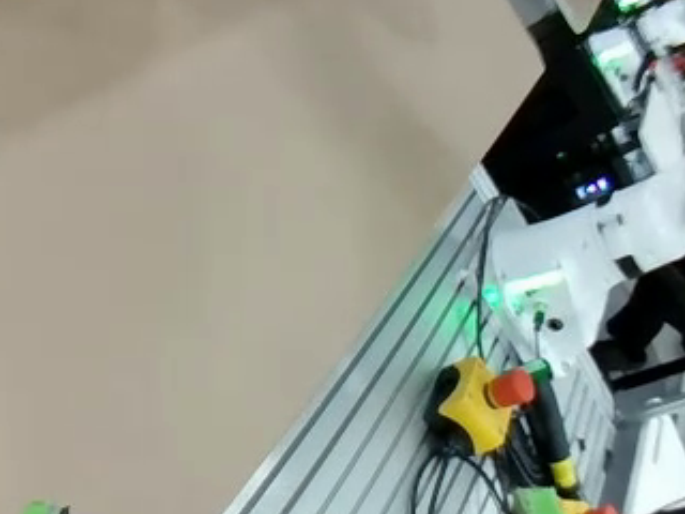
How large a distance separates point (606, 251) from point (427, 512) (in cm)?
41.6

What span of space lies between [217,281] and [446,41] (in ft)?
1.643

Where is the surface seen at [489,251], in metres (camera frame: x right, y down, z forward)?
(0.199, -0.008, 1.043)

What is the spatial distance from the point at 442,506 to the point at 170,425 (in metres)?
0.469

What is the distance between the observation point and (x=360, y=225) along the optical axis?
577mm

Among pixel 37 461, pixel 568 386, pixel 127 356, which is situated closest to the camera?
pixel 37 461

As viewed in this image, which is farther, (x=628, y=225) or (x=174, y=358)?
(x=628, y=225)

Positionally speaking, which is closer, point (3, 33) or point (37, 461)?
point (37, 461)

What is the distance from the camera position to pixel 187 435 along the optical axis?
0.389m

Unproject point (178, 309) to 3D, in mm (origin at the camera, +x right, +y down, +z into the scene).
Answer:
(-89, 28, 416)

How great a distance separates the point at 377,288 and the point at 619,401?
88.78 inches

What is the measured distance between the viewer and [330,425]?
69.3cm

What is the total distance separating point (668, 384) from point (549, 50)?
1318 mm

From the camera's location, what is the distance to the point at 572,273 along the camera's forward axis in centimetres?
97.3

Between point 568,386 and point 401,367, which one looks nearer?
point 401,367

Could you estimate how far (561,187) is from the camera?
2367 mm

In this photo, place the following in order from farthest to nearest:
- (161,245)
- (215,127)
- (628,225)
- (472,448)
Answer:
1. (628,225)
2. (472,448)
3. (215,127)
4. (161,245)

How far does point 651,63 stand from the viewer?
1.920 metres

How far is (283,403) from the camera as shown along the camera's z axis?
45.2 cm

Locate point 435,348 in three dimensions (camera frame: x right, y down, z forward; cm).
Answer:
(10.6, 10.2, 87.2)

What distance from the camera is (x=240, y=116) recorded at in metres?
0.518

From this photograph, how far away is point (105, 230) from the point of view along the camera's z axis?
397 mm

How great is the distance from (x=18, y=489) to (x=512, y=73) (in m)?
0.824
